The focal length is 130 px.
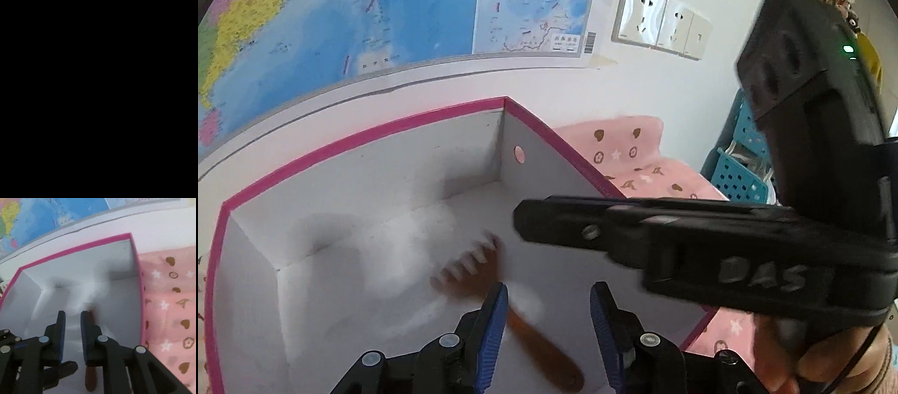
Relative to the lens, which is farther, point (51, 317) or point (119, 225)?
point (51, 317)

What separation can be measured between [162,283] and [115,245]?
0.12m

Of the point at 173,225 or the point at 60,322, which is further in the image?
the point at 173,225

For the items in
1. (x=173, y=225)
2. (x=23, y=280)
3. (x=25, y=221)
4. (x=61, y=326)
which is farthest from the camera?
(x=23, y=280)

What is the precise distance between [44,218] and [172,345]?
32.9 cm

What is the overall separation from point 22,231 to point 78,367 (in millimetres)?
323

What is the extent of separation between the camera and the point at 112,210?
7.03 inches

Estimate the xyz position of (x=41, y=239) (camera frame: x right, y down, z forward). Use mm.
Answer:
(-129, -133, 253)

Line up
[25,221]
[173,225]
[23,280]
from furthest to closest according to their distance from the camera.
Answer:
[23,280]
[25,221]
[173,225]

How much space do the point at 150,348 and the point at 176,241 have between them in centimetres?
19.4

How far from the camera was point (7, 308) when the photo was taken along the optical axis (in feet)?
0.81

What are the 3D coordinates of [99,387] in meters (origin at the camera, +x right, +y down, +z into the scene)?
(0.011, 0.141, 0.158)

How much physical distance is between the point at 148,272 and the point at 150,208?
0.412 ft

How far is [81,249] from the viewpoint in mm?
219

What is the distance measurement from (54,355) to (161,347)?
0.546ft

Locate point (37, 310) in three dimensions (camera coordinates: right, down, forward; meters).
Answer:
(-0.166, 0.043, 0.321)

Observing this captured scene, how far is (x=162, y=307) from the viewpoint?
0.682 feet

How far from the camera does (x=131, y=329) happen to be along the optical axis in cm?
20.4

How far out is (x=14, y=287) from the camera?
268mm

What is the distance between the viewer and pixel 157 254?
21.0 cm

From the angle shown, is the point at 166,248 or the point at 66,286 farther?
the point at 66,286

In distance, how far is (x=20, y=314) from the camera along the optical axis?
283mm

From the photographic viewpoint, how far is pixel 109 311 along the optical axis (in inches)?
9.49
